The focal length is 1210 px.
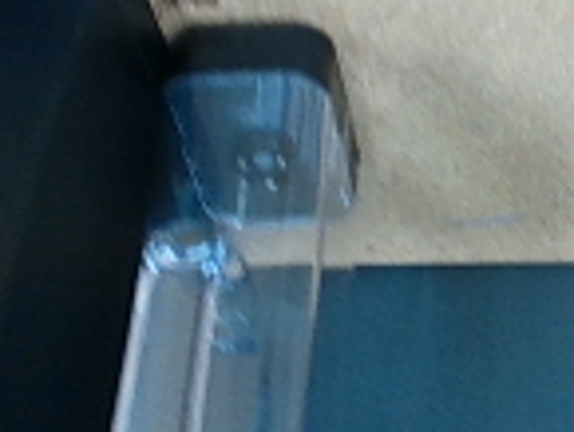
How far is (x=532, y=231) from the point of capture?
67.0cm

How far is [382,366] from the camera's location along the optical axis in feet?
2.27

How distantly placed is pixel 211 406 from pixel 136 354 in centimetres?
3.1

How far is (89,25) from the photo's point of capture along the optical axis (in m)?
0.48

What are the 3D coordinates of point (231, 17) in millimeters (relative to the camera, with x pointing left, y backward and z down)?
(25, -552, -90)

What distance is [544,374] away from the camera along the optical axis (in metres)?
0.67

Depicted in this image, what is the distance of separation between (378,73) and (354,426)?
21.3cm

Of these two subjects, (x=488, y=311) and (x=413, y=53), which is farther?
(x=488, y=311)

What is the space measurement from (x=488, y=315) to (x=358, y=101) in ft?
0.56

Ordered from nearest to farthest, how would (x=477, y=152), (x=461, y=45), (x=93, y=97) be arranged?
(x=93, y=97) < (x=461, y=45) < (x=477, y=152)

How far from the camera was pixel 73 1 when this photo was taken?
19.02 inches

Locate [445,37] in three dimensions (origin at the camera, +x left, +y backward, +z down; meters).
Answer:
(-0.071, -0.543, -0.081)

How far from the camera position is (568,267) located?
695mm

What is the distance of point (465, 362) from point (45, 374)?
0.31 metres

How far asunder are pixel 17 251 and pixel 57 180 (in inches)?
1.47

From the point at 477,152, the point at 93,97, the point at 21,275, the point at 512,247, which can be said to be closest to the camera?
the point at 21,275

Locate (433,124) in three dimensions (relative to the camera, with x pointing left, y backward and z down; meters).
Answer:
(-0.073, -0.599, -0.045)

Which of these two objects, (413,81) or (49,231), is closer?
(49,231)

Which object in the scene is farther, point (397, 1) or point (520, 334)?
point (520, 334)

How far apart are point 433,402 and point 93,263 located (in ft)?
0.87

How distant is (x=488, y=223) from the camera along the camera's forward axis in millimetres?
668

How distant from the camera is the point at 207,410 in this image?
0.41 m

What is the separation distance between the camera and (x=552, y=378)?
2.185 ft
